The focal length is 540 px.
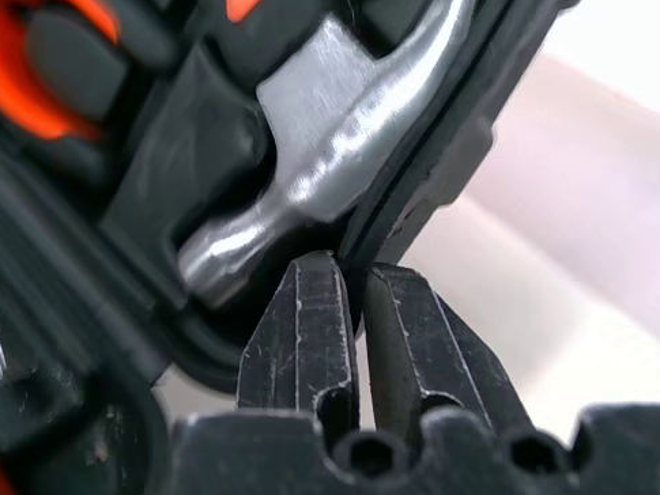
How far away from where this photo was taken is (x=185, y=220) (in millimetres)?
142

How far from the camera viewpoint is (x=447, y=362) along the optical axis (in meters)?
0.070

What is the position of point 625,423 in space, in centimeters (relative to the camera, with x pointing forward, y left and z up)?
(6.0, -3.3, -2.0)

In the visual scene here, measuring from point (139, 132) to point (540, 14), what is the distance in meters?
0.105

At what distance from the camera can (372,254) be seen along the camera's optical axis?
0.113m

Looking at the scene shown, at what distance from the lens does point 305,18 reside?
0.123 m

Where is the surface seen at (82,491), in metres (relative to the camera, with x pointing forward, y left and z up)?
(0.135, 0.064, -0.063)

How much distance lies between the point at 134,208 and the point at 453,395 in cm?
11.5

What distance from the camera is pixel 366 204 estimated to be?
0.371 feet

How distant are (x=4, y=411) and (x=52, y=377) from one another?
1.4 centimetres

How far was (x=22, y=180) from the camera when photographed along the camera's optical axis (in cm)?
16.1

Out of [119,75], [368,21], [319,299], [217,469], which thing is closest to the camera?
[217,469]

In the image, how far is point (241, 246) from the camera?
0.131 m

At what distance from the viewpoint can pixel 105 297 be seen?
14.7cm

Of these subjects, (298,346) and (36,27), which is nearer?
(298,346)

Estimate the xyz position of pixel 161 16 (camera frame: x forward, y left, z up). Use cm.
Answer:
(14.4, 4.6, 6.2)

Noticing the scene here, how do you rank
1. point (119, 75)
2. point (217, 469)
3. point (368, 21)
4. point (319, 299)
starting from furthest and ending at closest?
point (119, 75) → point (368, 21) → point (319, 299) → point (217, 469)

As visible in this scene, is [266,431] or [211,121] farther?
[211,121]

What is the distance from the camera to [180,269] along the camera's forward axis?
143mm

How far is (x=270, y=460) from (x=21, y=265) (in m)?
0.128

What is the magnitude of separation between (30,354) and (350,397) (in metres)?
0.112

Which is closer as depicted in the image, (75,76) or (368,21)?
(368,21)

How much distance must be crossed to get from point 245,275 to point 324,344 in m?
0.067
